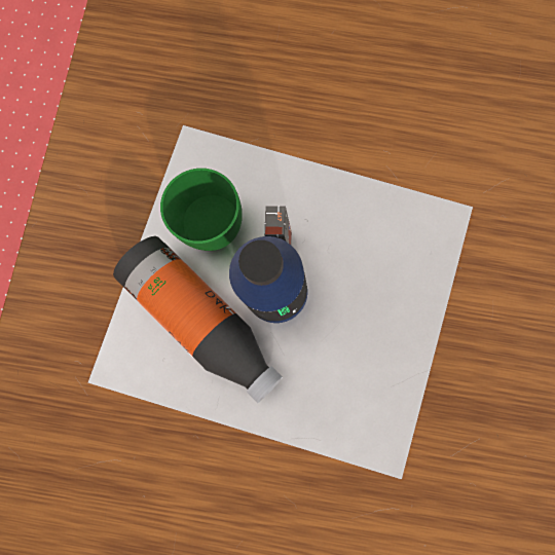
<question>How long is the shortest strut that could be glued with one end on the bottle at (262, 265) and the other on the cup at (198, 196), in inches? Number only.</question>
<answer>1.1</answer>
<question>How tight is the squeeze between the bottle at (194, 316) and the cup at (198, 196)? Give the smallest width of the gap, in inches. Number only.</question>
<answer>0.4</answer>
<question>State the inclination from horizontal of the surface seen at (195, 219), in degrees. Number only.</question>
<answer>0</answer>
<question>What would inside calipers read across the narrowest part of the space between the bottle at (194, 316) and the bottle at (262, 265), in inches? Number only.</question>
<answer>0.4</answer>
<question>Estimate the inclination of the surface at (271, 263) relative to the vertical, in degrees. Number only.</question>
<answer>90</answer>
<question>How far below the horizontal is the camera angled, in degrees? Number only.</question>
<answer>78</answer>
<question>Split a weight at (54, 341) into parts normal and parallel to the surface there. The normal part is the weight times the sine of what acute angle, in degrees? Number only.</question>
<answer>90</answer>
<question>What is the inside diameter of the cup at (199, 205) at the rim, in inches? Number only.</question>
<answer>2.4</answer>
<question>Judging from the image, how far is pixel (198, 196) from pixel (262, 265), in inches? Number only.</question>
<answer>6.7</answer>
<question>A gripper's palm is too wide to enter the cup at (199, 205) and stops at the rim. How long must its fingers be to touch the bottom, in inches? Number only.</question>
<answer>1.9</answer>
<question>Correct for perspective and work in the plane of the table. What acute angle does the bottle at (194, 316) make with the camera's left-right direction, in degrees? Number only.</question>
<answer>45</answer>
